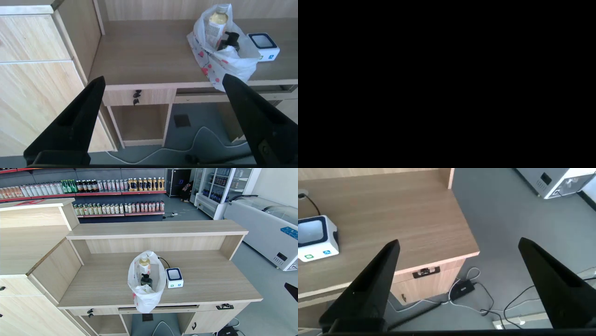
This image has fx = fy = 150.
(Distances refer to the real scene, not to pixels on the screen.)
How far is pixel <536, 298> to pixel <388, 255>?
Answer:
About 1.475 metres.
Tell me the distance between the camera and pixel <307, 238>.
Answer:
About 0.414 metres.
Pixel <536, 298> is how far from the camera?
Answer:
About 1.272 metres.
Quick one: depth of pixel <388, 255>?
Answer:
About 0.098 metres.
